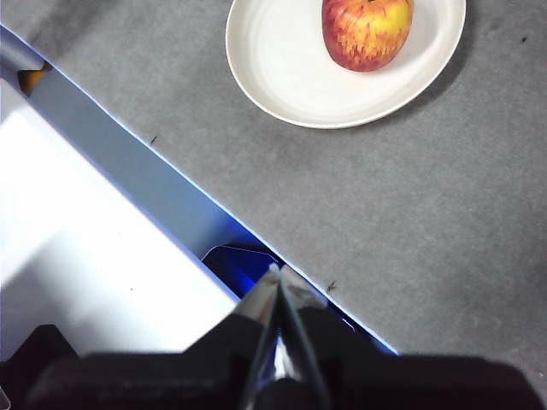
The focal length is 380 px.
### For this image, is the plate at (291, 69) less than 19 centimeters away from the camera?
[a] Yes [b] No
[b]

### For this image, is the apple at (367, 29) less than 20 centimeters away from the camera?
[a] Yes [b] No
[b]

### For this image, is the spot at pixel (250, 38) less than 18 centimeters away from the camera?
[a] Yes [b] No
[b]

